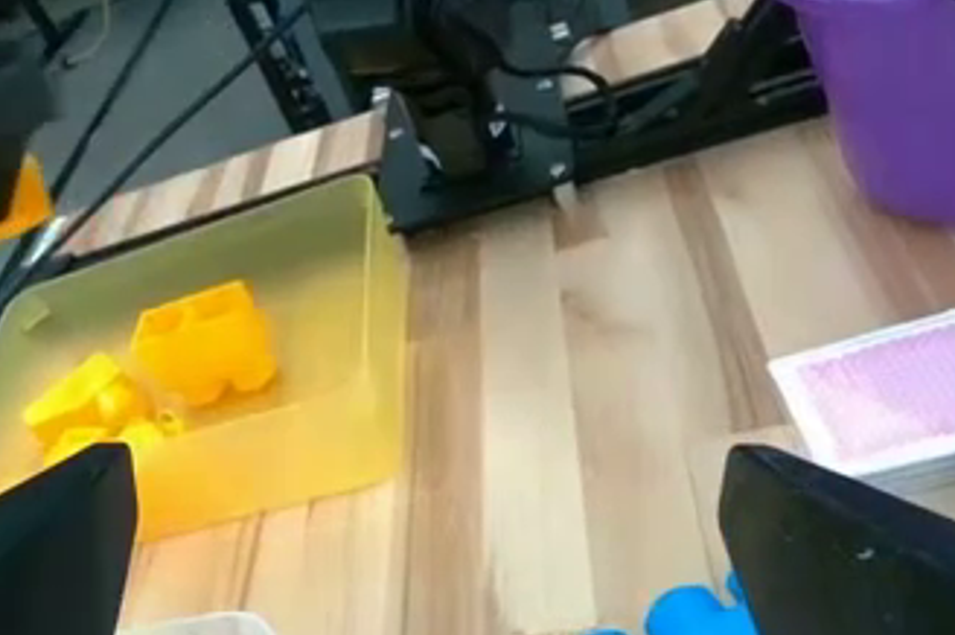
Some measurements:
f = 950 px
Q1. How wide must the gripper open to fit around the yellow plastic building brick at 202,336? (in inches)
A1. 2.8

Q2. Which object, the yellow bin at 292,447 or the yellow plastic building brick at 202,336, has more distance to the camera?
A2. yellow plastic building brick

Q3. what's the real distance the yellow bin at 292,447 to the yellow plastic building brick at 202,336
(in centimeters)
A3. 11.0

